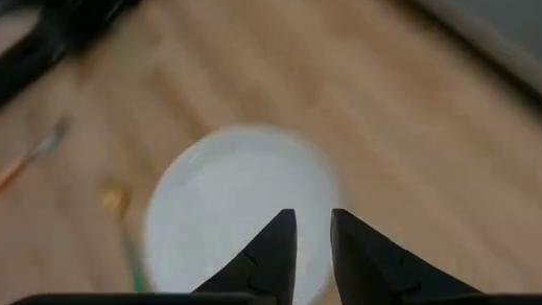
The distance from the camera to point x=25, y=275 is 18 inches.
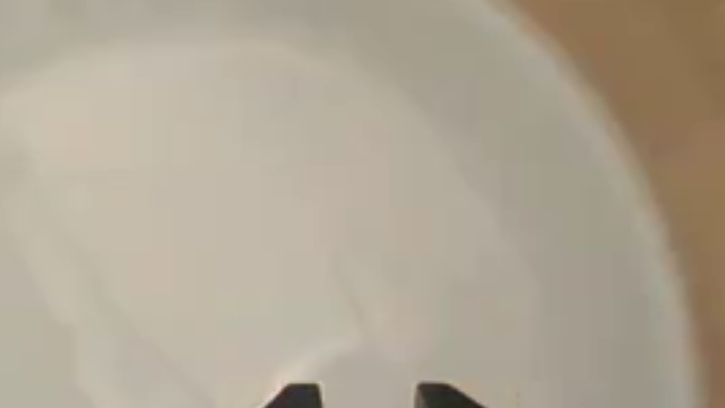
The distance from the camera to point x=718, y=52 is 8 inches.
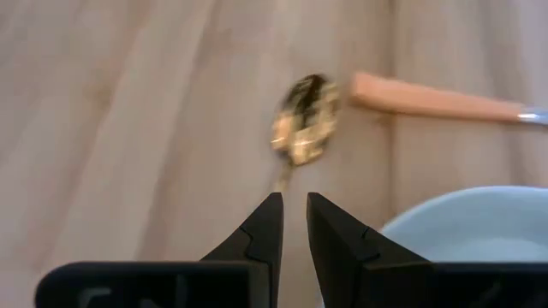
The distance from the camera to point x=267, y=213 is 3 inches.
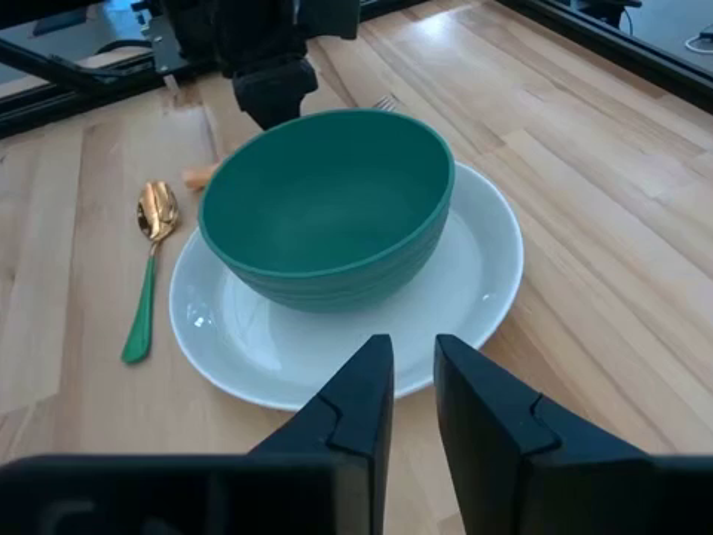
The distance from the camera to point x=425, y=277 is 12 inches.
